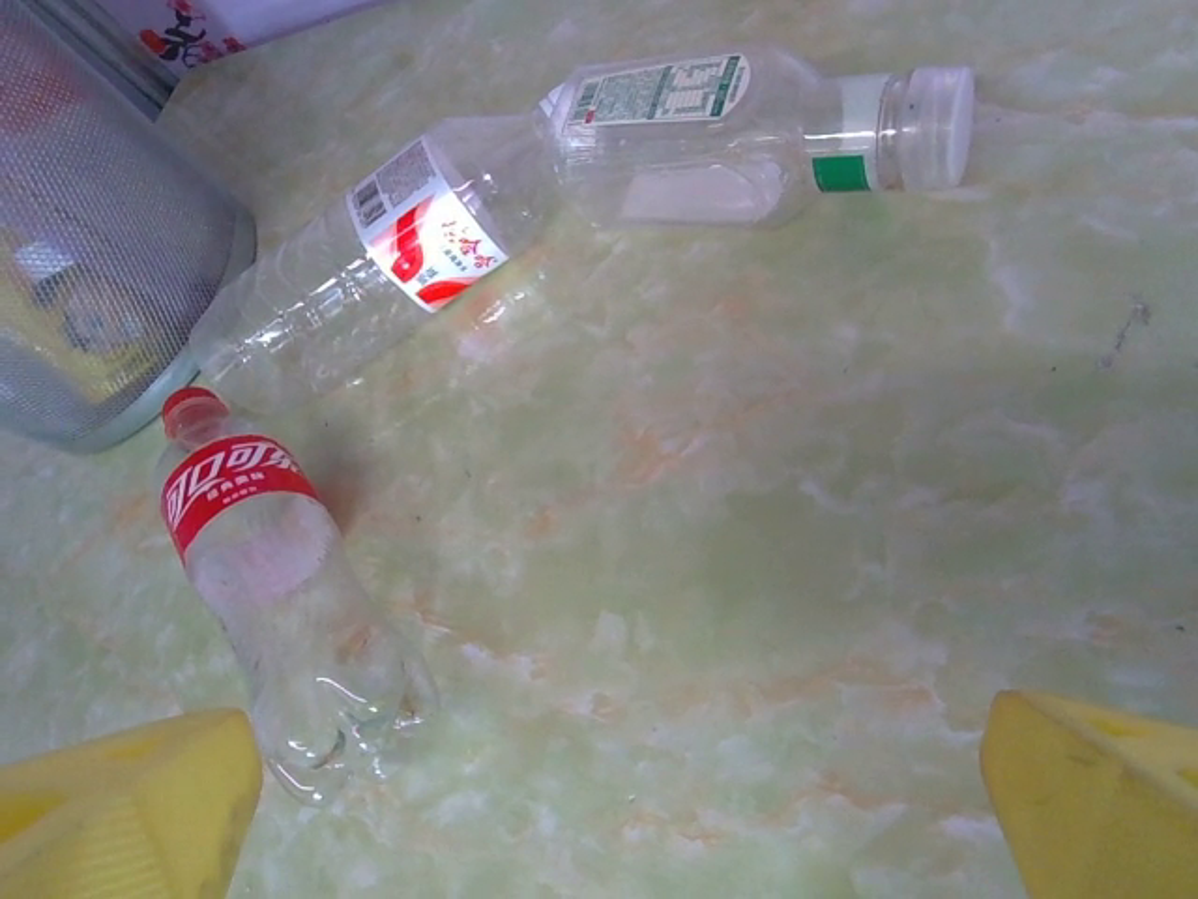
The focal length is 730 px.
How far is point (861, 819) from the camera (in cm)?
20.8
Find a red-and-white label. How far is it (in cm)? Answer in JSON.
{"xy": [418, 233], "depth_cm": 33.1}
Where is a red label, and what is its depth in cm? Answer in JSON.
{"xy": [234, 469], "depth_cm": 31.2}
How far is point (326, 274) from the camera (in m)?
0.34
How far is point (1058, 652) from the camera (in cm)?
20.4
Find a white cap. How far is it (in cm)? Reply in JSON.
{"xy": [933, 122], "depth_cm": 24.3}
